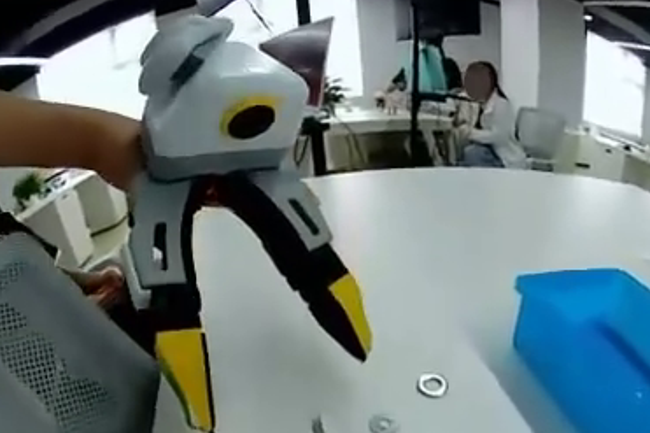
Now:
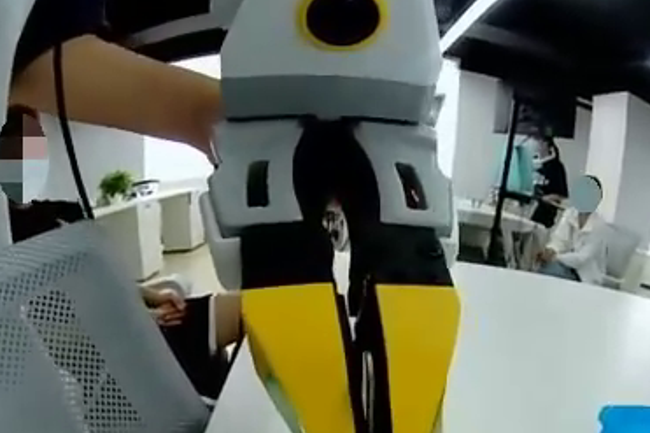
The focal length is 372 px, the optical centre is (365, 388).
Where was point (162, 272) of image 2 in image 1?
[94, 255]
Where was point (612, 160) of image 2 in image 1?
[527, 50]
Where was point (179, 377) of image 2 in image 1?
[130, 346]
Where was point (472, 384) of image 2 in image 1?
[396, 280]
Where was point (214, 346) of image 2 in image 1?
hidden
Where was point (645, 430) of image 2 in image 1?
[570, 293]
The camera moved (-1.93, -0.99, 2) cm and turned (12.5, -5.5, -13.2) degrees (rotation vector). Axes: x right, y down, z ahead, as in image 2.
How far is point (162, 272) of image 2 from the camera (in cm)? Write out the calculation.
Same point in image 1: (94, 255)
Lens distortion: too large to triangulate
Depth by eye ≈ 296.3 cm
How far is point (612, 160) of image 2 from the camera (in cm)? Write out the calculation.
Same point in image 1: (527, 50)
Lens distortion: too large to triangulate
Depth by eye ≈ 281.1 cm
